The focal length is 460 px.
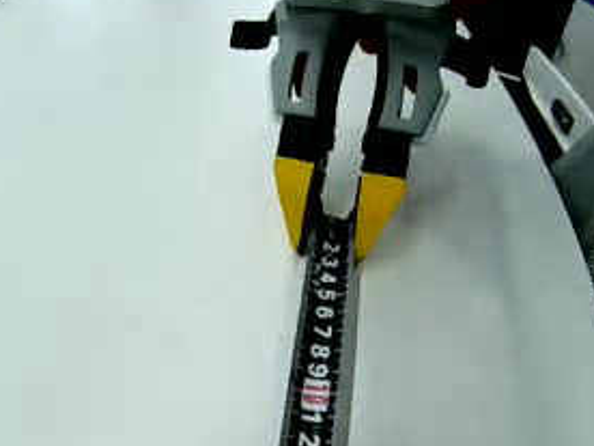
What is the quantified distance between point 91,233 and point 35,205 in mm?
62

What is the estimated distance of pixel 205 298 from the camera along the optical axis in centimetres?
21.9

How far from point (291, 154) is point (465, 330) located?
12.2 cm

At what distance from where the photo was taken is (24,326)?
206mm

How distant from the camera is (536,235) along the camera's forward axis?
26.8cm

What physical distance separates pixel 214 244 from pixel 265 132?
11.7 centimetres

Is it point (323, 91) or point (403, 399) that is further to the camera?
point (323, 91)

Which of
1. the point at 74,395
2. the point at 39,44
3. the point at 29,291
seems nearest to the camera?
the point at 74,395

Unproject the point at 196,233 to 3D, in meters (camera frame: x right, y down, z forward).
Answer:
(-0.055, 0.005, 0.252)

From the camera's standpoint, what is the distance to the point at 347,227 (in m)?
0.242

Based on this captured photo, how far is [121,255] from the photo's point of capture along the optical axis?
240 mm

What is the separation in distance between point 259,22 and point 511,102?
0.260 m

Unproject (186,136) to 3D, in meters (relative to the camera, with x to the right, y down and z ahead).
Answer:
(-0.079, -0.066, 0.327)

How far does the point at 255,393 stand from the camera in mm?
183

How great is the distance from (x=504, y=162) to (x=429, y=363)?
0.199 metres

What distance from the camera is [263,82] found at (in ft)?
1.297

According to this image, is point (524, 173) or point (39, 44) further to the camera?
point (39, 44)

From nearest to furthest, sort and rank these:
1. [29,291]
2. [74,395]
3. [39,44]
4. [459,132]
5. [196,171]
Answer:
[74,395]
[29,291]
[196,171]
[459,132]
[39,44]

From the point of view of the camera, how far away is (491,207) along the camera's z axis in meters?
0.283

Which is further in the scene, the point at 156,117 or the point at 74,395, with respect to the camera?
the point at 156,117

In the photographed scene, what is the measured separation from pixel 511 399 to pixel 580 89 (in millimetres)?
664

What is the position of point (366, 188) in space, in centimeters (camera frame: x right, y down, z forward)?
(3.3, -1.7, 21.8)

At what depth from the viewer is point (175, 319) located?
0.687 ft
